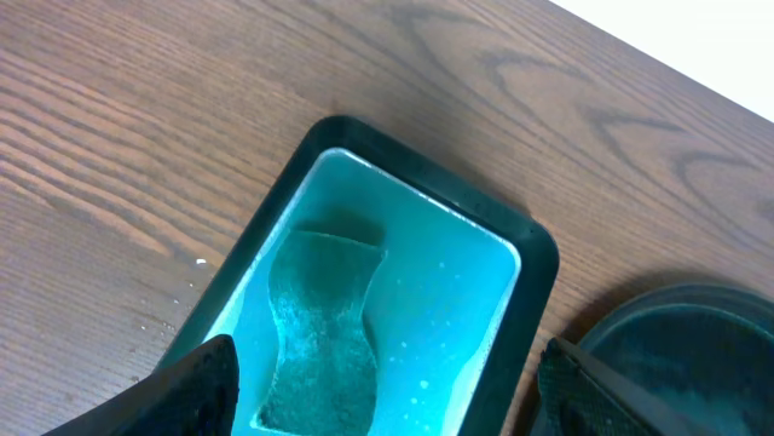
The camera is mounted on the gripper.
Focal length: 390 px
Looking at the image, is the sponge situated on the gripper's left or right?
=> Should be left.
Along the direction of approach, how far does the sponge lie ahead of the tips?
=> Close to 8.1 centimetres.
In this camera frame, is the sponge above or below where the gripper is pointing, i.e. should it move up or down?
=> Down in the wrist-cam view.
